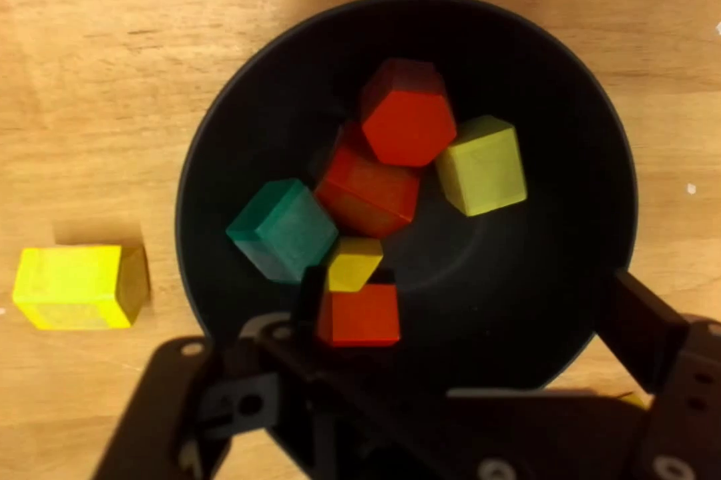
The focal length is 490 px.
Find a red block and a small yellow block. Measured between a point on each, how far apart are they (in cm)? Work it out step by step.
Red block: at (406, 114), depth ≈ 18.5 cm
Small yellow block: at (80, 284), depth ≈ 20.7 cm
Offset across the image ≈ 15.2 cm
Depth offset = 20.7 − 18.5 = 2.2 cm
Distance = √(offset across the image² + depth offset²) = √(15.2² + 2.2²) = 15.4 cm
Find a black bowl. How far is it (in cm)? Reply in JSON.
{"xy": [501, 269], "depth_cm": 23.4}
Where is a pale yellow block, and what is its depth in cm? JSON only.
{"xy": [478, 165], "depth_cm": 19.7}
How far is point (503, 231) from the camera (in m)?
0.237
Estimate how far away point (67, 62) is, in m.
0.211
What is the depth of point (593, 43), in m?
0.226
